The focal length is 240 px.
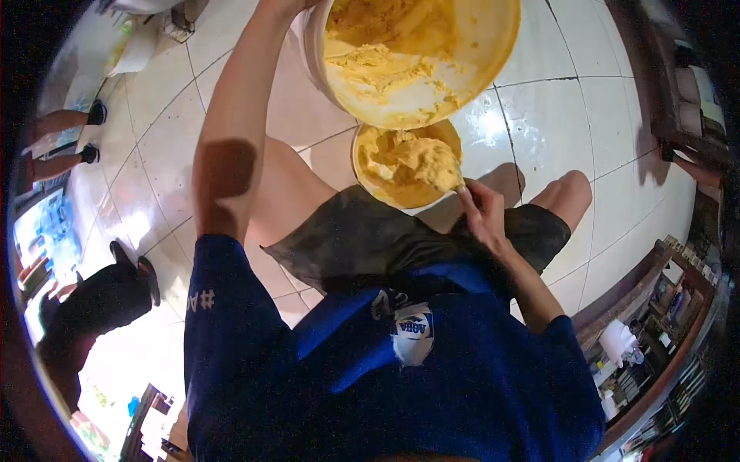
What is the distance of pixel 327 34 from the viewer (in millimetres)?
354

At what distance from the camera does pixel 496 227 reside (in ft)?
1.176

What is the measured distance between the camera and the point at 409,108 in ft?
1.182

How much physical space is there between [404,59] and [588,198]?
535mm

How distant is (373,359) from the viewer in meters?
0.202

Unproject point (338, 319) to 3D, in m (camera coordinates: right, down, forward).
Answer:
(-0.043, 0.102, 0.247)

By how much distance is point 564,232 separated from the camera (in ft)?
1.346

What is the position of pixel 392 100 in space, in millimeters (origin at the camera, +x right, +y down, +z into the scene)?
(25, -218, 364)

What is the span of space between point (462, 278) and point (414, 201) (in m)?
0.215

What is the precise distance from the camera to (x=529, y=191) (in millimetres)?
647

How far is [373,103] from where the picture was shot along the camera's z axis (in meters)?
0.345

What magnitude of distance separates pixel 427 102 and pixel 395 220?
228mm

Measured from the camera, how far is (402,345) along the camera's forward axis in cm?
21.9

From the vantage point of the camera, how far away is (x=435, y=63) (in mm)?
366

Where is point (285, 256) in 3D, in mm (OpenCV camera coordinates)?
(-130, 40, 318)
